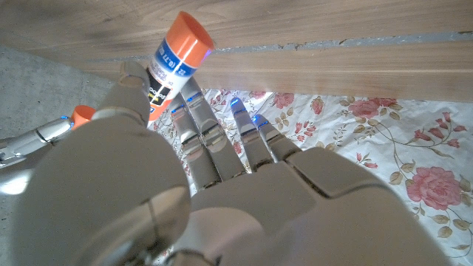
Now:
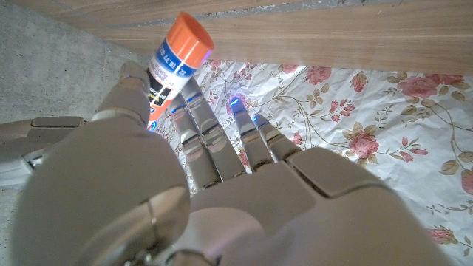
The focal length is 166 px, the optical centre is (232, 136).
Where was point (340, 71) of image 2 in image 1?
[301, 96]
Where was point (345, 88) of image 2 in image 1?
[306, 111]
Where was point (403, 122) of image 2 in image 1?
[355, 139]
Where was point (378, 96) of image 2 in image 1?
[334, 117]
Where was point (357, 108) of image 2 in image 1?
[318, 129]
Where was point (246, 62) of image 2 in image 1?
[220, 89]
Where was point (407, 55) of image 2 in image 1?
[348, 84]
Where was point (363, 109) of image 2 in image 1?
[323, 129]
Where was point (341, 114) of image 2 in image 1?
[305, 134]
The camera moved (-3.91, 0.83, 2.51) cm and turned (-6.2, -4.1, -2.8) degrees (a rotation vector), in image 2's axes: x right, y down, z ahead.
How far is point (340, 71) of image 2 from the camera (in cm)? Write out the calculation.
In image 1: (301, 96)
Lens distortion: small
Without the rotation = (301, 96) rotated by (6.2, 4.1, 2.8) degrees = (320, 79)
Shift in x = 320 − 340 = -20 px
Pixels from centre = 320 − 232 = 88 px
Depth = (focal length × move right − pixels from centre × move ahead) ÷ shift = (166 × (-3.91) − 88 × 2.51) ÷ (-20) = (-649.06 − 220.88) ÷ (-20) = -869.94 ÷ (-20) = 43.5 cm
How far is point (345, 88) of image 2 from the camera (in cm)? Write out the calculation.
In image 1: (306, 111)
Lens distortion: small
Without the rotation = (306, 111) rotated by (6.2, 4.1, 2.8) degrees = (324, 95)
Shift in x = 324 − 345 = -21 px
Pixels from centre = 324 − 232 = 92 px
Depth = (focal length × move right − pixels from centre × move ahead) ÷ shift = (166 × (-3.91) − 92 × 2.51) ÷ (-21) = (-649.06 − 230.92) ÷ (-21) = -879.98 ÷ (-21) = 41.9 cm
